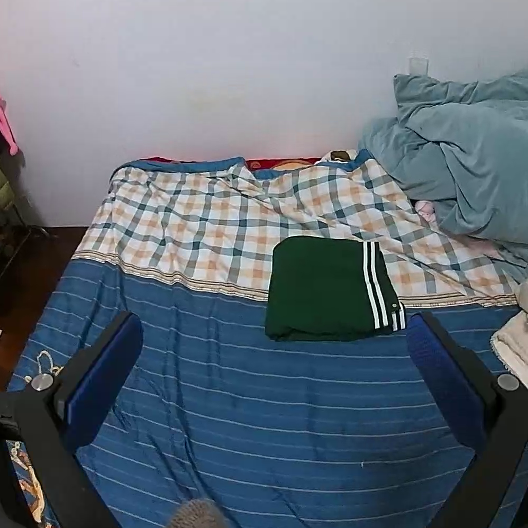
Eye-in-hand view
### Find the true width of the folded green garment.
31.7 cm

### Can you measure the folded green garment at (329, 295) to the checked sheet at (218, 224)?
44.6 cm

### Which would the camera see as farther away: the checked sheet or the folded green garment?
the checked sheet

